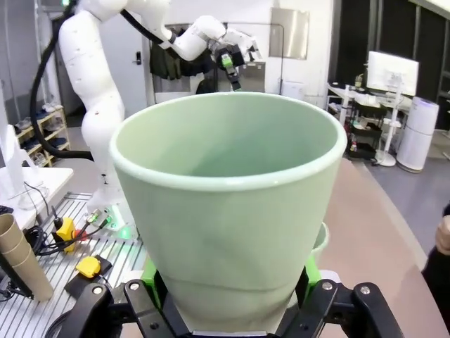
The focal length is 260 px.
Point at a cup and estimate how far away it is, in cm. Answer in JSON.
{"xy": [250, 200], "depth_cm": 5.8}
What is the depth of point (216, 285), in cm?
7.9
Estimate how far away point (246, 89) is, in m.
3.975
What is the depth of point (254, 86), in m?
3.941
